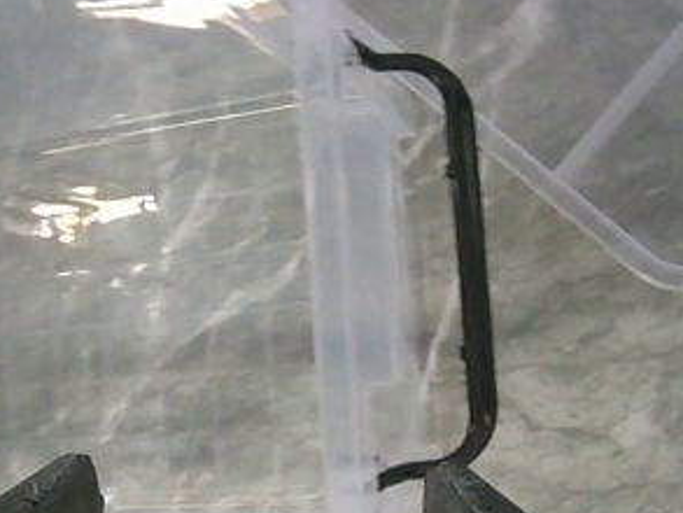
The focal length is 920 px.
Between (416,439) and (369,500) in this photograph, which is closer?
(369,500)

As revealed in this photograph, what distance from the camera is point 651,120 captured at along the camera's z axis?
302mm

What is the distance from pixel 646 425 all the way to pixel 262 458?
0.429 ft

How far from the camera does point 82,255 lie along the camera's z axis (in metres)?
0.354

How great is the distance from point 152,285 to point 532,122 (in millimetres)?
148

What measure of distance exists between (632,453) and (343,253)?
144mm

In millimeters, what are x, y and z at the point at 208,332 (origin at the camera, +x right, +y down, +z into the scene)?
(-49, 28, 336)

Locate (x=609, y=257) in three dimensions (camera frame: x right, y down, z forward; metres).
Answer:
(0.086, 0.001, 0.300)

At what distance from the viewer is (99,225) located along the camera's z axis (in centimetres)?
35.3

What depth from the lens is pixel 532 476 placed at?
0.977 ft

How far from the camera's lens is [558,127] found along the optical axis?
31.0 cm

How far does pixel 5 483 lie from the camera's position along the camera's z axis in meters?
0.352

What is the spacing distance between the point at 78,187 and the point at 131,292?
48 millimetres

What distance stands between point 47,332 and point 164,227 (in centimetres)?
6.4

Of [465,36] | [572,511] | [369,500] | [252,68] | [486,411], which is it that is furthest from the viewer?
[252,68]

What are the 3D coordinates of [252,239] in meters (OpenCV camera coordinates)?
(-0.032, -0.006, 0.335)

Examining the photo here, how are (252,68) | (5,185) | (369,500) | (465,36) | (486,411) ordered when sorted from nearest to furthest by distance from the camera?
(369,500)
(486,411)
(465,36)
(252,68)
(5,185)

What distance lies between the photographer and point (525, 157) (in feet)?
1.023

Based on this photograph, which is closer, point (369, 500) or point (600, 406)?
point (369, 500)

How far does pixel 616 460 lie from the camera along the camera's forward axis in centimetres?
29.2

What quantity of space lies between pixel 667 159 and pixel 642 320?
0.051m

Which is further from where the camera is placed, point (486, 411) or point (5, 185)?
point (5, 185)

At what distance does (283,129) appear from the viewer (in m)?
0.337
